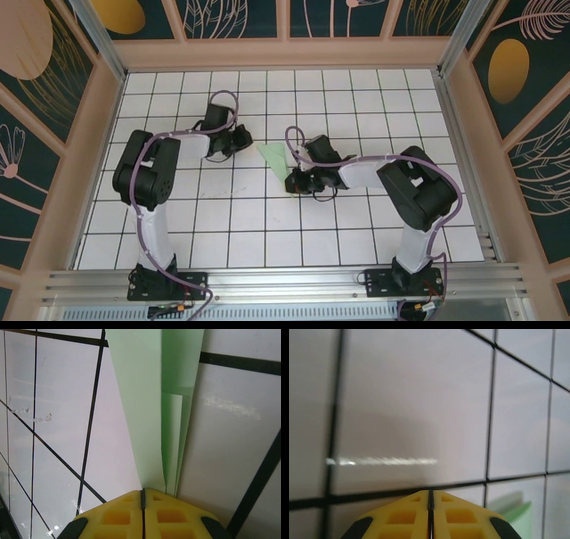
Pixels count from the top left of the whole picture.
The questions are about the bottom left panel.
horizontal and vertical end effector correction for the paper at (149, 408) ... 0 cm right, 5 cm up
